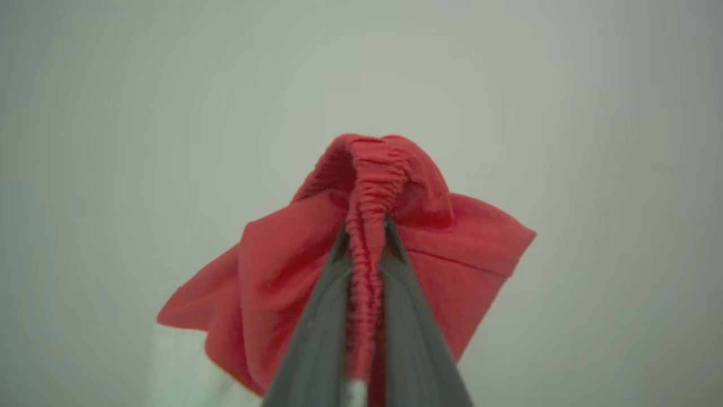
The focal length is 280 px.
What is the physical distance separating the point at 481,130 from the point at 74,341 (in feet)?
2.358

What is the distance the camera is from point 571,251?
44.6 centimetres

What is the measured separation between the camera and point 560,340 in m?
0.462

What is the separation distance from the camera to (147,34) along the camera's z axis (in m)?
0.386

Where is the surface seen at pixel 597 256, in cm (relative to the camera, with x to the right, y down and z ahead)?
(39.5, 6.5, 44.7)

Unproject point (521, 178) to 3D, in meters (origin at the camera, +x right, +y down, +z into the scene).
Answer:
(0.256, -0.062, 0.437)

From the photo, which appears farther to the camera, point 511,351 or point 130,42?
point 511,351

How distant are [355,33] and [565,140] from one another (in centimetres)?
37.5

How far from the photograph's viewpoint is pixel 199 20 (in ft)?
1.293

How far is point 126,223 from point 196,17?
0.323m

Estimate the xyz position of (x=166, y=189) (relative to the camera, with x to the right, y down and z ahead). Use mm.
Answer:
(-288, -41, 399)

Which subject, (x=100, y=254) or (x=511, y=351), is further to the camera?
(x=511, y=351)

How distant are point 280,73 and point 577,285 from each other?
592mm

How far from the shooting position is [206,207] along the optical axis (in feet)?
1.333

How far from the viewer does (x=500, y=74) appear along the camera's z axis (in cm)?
42.1

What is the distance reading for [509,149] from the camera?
1.418ft

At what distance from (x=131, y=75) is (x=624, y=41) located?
774 mm

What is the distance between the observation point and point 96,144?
1.290 feet

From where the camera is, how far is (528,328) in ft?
1.505

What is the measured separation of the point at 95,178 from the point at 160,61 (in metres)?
0.200
